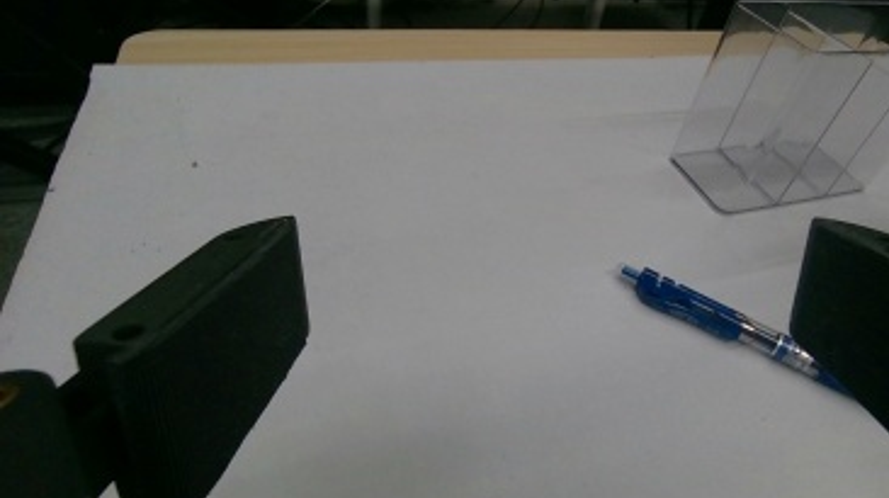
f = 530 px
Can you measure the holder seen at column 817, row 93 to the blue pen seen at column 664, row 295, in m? 0.128 metres
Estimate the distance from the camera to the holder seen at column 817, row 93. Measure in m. 0.259 metres
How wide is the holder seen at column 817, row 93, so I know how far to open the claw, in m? 0.152 metres
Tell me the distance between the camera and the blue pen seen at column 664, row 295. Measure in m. 0.244 metres
